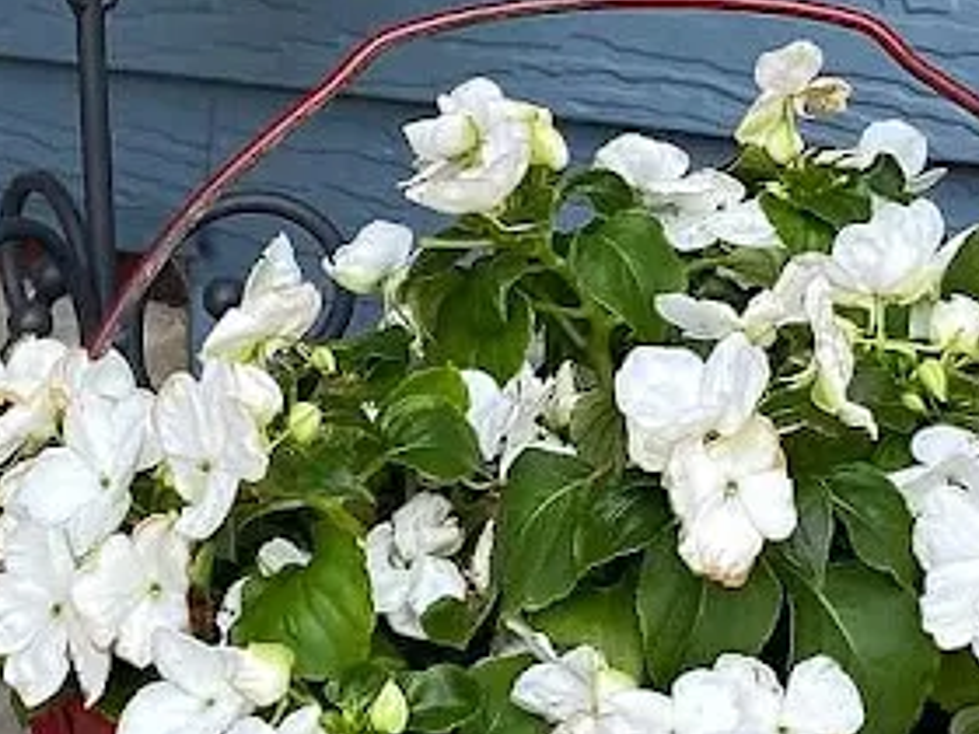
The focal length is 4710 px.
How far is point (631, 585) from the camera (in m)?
1.15
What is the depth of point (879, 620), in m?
1.13
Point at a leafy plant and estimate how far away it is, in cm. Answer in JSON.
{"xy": [690, 505], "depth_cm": 109.8}
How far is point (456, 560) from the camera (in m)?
1.19
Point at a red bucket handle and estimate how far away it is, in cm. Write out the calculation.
Position in the image: (512, 15)
Endpoints: (99, 323), (882, 22)
Span in pixels = √((882 − 99)² + (323 − 22)²) = 839 px
True span ≈ 22.2 cm
Distance from the camera = focal length × true span / span in pixels = 4710 × 22.2 / 839 = 124.6 cm
